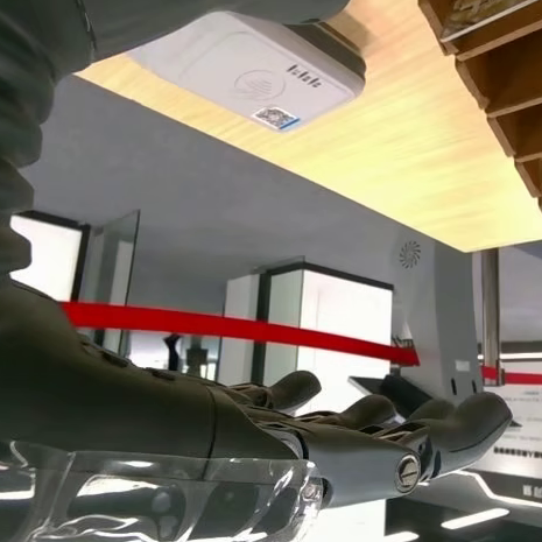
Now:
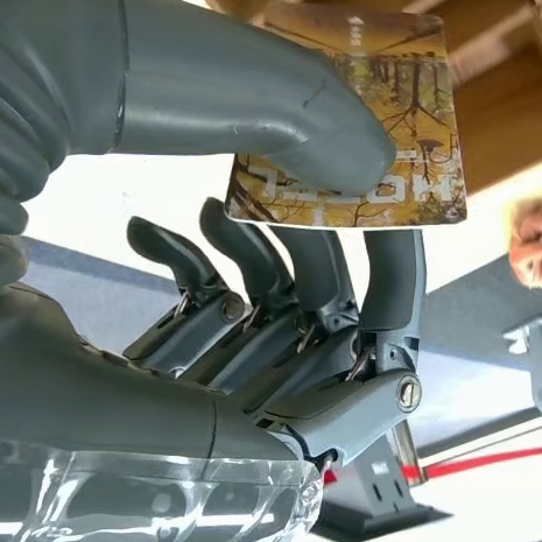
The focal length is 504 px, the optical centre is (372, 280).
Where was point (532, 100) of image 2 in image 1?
out of view
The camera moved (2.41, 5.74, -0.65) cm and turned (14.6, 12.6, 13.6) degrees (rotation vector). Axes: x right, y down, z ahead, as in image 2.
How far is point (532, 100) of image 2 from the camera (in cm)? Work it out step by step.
Match in image 1: out of view, so can't triangulate
Estimated depth ≈ 23.3 cm
